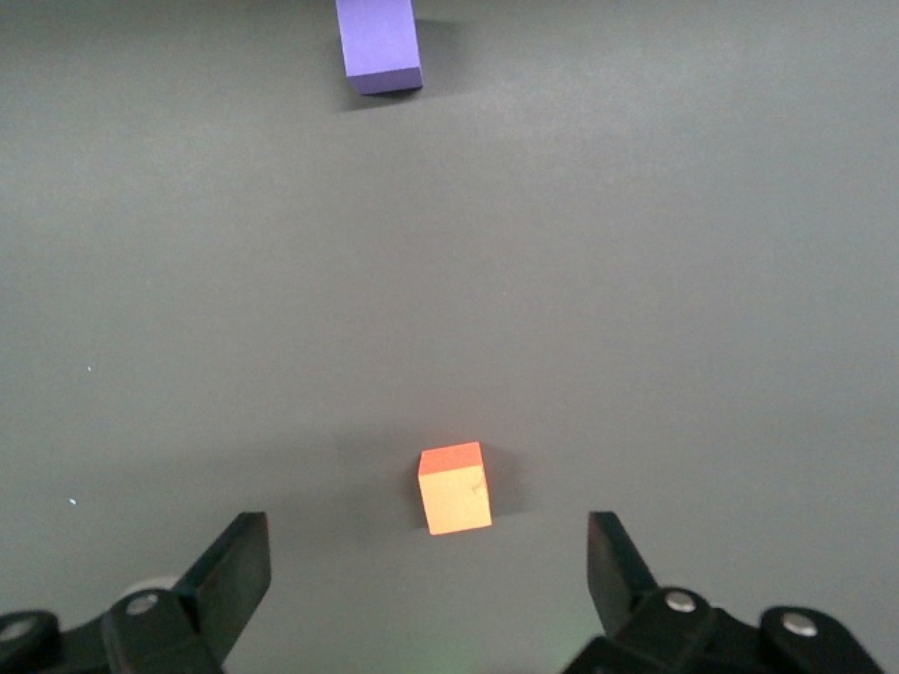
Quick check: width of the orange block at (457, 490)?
64mm

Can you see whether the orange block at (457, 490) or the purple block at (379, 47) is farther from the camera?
the orange block

